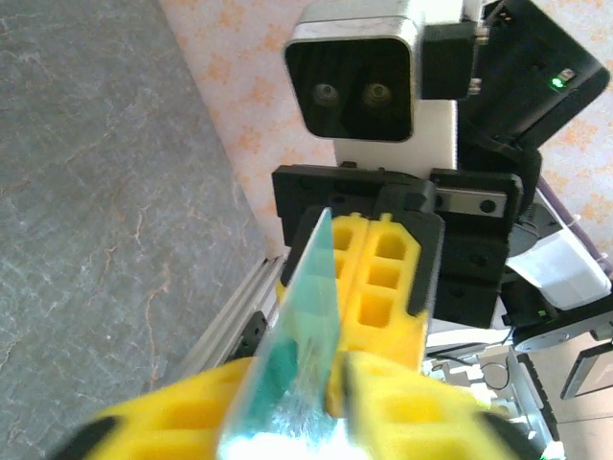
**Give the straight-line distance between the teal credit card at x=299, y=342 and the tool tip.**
about 1.0 centimetres

